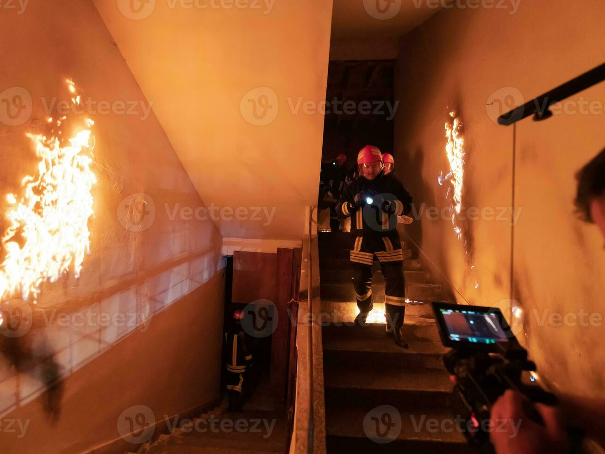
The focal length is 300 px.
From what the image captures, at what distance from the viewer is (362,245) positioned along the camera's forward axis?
2531mm

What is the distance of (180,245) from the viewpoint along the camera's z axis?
3427mm

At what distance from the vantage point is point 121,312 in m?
2.38

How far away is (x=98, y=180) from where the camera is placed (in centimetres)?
215

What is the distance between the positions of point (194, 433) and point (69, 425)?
74.7 inches

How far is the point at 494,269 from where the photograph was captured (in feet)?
7.74

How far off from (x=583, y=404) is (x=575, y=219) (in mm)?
944

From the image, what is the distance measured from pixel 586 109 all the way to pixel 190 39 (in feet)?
8.62

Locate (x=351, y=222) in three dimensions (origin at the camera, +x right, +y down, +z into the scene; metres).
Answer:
(0.43, -0.04, 2.74)

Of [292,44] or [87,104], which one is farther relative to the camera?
[292,44]

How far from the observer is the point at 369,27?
465 centimetres

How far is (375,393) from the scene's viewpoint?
2171 millimetres

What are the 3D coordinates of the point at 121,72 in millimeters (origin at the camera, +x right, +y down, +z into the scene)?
(-1459, -1239, 2399)

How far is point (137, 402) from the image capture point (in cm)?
261

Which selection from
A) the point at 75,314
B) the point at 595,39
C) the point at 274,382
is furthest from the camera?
the point at 274,382

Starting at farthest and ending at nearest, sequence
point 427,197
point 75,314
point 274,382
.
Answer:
point 274,382, point 427,197, point 75,314

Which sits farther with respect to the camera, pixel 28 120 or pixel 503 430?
pixel 28 120

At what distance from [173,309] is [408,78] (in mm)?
4504

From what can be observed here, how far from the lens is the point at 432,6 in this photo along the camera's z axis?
146 inches

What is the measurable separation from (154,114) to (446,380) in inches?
134

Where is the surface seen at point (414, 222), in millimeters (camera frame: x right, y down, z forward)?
(1418, -61, 3946)

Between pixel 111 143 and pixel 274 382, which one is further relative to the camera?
pixel 274 382

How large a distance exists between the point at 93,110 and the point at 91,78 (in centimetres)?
22
